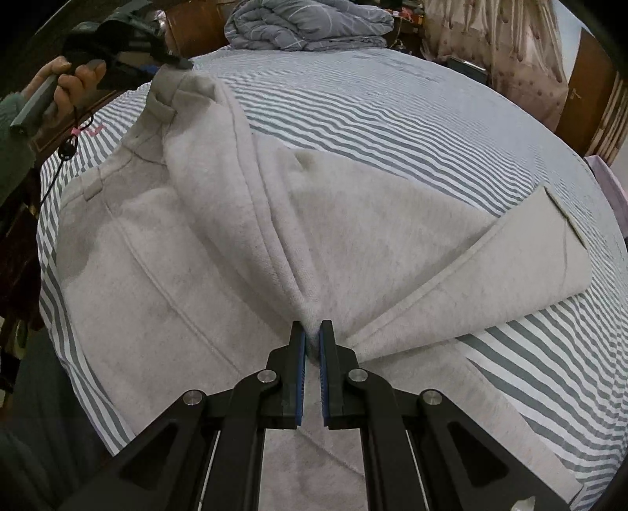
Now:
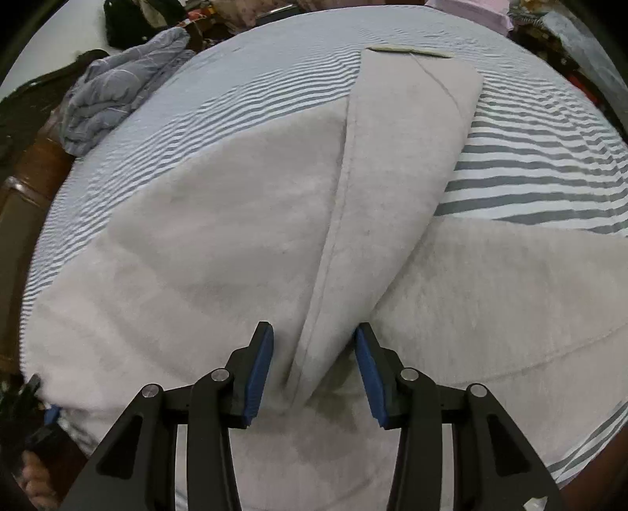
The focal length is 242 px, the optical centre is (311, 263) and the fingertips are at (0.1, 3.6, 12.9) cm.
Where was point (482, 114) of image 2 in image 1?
[567, 308]
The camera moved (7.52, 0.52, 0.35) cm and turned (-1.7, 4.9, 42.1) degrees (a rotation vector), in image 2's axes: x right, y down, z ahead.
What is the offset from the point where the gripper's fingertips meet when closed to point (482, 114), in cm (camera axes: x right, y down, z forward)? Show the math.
Match in image 1: (567, 308)
Lens distortion: too large to triangulate
Depth by eye ≈ 17.0 cm
Right of the camera ≈ 18.0 cm
Down from the camera ≈ -15.8 cm
From the fingertips = (right, down, depth) - fingertips = (18.0, -15.8, 17.0) - (0.1, 3.6, 12.9) = (17.9, -19.4, 4.1) cm
Between the fingers? no
